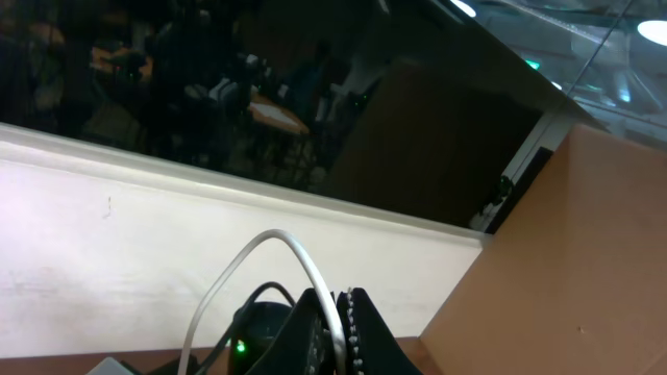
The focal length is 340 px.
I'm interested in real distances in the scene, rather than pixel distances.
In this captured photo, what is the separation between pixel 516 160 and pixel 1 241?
1084 mm

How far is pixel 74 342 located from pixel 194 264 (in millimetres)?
236

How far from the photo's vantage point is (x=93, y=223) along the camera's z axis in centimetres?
48.9

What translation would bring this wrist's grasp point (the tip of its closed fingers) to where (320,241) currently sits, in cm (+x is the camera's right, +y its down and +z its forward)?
(-3.1, 7.6, 60.5)

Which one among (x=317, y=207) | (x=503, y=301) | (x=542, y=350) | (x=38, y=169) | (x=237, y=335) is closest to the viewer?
(x=237, y=335)

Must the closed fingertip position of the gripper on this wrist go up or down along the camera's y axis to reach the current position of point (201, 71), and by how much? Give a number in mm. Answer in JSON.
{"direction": "up", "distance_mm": 213}

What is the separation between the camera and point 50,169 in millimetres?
434

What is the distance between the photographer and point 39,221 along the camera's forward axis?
459 mm

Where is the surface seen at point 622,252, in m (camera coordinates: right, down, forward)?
(0.619, 0.140, 0.723)

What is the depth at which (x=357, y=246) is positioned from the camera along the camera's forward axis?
757 mm

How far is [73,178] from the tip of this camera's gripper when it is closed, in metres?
0.503

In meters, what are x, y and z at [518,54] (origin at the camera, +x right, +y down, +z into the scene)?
(0.415, -0.304, 0.764)

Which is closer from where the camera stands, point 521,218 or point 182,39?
point 182,39

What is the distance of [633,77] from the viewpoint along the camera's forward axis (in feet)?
3.021

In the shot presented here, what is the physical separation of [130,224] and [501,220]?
2.978 feet

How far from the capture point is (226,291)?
65.8 centimetres

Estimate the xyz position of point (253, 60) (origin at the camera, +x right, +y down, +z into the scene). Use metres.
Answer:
(-0.132, -0.204, 0.542)

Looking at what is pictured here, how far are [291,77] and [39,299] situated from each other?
20.70 inches

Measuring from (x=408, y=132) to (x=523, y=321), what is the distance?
565 millimetres

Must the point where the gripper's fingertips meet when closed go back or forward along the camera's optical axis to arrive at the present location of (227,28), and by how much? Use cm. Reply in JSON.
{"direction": "forward", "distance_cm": 41.0}

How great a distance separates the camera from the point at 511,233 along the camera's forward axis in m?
0.932

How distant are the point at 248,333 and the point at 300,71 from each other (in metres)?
0.453

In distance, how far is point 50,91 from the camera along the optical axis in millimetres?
453

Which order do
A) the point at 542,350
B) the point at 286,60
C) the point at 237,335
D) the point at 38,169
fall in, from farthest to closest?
the point at 542,350 > the point at 286,60 > the point at 38,169 > the point at 237,335

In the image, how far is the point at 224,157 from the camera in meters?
0.599

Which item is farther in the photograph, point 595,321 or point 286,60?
point 595,321

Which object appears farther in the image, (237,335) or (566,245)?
(566,245)
